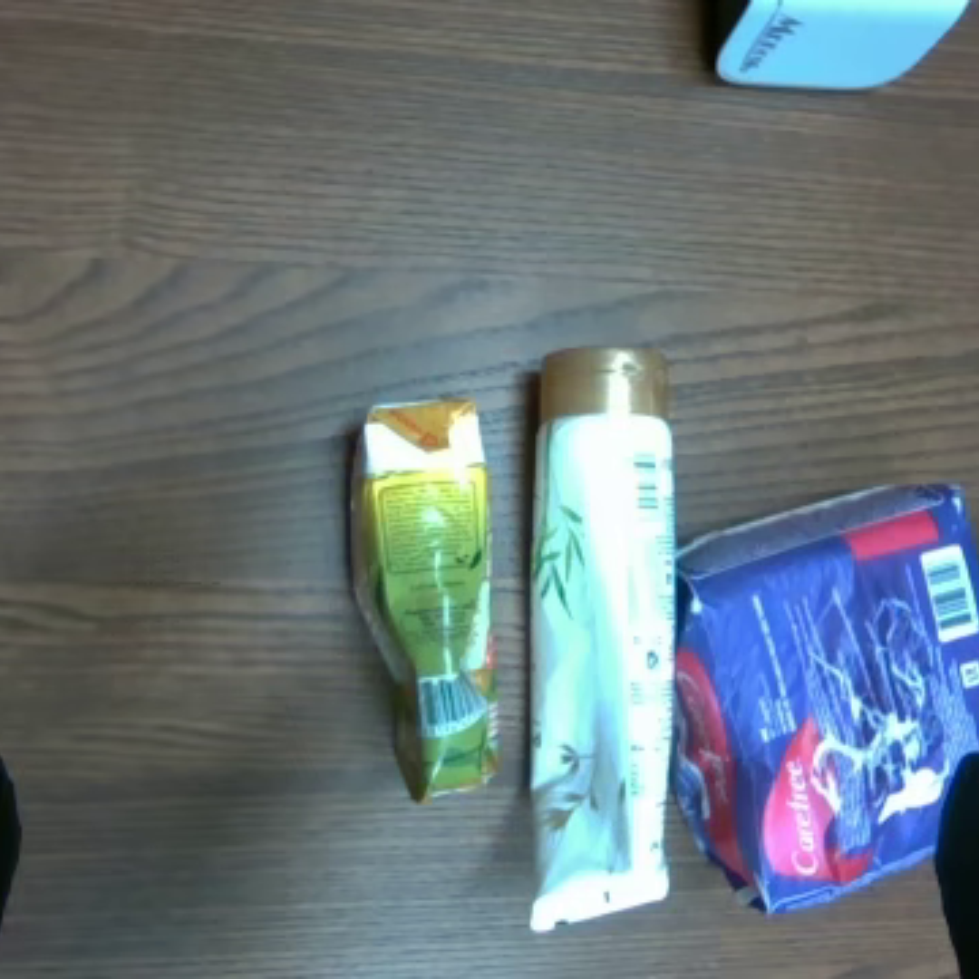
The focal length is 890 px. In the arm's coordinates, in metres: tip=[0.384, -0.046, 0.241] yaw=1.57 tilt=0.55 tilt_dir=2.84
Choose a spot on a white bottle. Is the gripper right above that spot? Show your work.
White bottle: at (602, 504)
Spot straight below the gripper: (341, 624)
Offset right in the picture: about 0.086 m
Offset up in the picture: about 0.044 m
Picture right, in the arm's axes = (cos(yaw), sin(yaw)) = (cos(1.57), sin(1.57)) = (0.001, 1.000)
Picture up, in the arm's axes = (-sin(yaw), cos(yaw)) = (-1.000, 0.001)
Move = offset right * picture right + offset up * picture up = 0.086 * (0.001, 1.000) + 0.044 * (-1.000, 0.001) = (-0.044, 0.086) m
Goal = tip + move = (0.384, -0.046) + (-0.044, 0.086) = (0.340, 0.040) m
Length of the move = sqrt((-0.044)^2 + 0.086^2) = 0.097 m
Lined up (within 0.02 m)? 0.097 >= 0.02, so no
